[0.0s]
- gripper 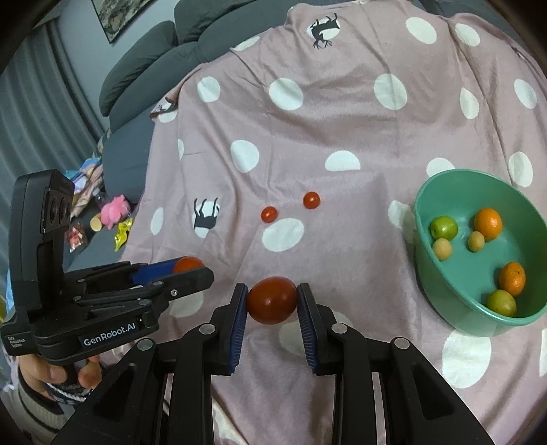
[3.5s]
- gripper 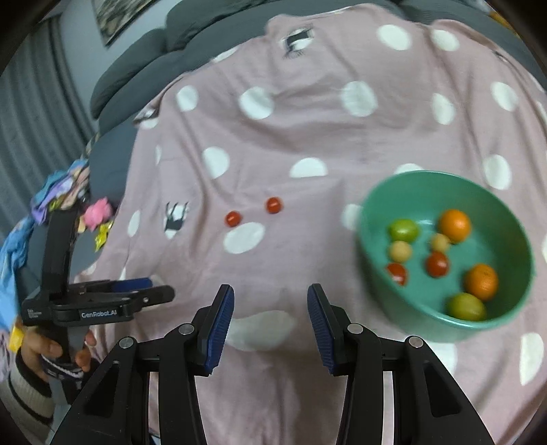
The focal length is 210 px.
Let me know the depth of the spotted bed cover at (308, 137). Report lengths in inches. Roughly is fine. 15
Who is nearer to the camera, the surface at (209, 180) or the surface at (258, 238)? surface at (258, 238)
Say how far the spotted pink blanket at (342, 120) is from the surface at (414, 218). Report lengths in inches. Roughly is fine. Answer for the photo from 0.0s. 9
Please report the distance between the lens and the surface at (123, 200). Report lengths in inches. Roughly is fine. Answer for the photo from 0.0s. 25
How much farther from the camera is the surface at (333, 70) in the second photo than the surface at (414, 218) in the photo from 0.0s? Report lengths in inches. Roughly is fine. 2
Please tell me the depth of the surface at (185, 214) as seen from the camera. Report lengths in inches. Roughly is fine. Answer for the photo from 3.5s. 16
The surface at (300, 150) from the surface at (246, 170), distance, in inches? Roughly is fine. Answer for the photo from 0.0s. 5
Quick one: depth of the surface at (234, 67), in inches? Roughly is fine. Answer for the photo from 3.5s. 13
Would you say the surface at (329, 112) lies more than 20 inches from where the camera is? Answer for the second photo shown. no
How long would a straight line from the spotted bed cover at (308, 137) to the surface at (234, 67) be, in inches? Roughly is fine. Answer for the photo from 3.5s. 9
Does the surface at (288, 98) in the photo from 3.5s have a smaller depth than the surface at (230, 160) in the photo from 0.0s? yes
